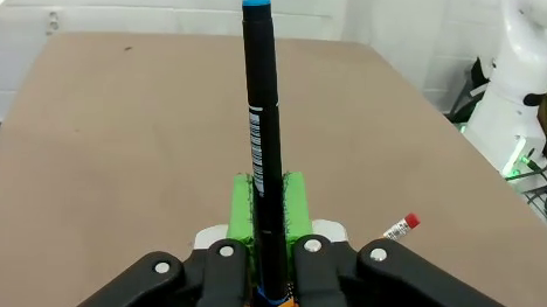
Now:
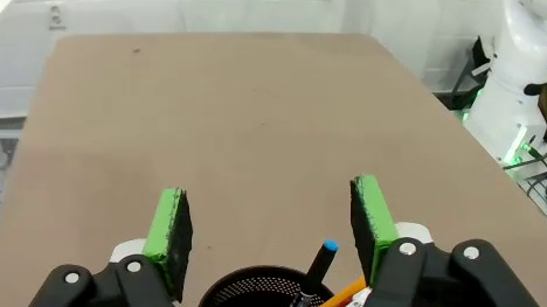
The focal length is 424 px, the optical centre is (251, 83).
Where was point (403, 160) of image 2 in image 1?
[399, 163]
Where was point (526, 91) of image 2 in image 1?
[525, 101]
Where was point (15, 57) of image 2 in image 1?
[11, 61]
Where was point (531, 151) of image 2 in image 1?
[529, 163]
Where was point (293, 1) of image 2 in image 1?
[292, 17]
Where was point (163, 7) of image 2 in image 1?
[161, 17]
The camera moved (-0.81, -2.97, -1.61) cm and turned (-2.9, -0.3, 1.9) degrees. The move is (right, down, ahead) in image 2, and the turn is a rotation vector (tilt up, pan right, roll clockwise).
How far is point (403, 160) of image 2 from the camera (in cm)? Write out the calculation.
Match in image 1: (399, 163)
Lens distortion: too large to triangulate
Depth by eye ≈ 48.3 cm
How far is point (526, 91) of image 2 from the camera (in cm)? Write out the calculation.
Match in image 1: (525, 101)
Lens distortion: too large to triangulate
Depth by eye ≈ 63.2 cm
